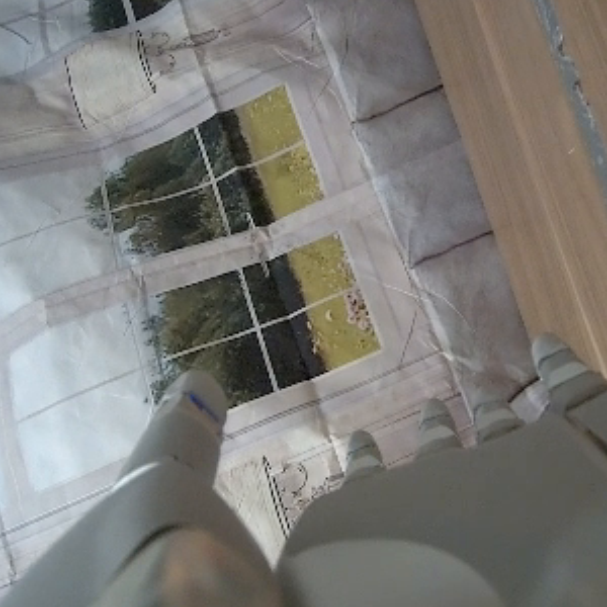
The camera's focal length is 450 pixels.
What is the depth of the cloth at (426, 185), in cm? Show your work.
True size ≈ 17.9 cm
Edge pixels: (397, 107), (450, 247)
Size in pixels = √((450 − 397)² + (247 − 107)²) = 150 px
Distance from the camera = focal length × true size ÷ size in pixels = 450 × 17.9 ÷ 150 = 53.7 cm
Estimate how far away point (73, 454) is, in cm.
48.9
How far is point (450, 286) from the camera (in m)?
0.528
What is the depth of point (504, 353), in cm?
52.4
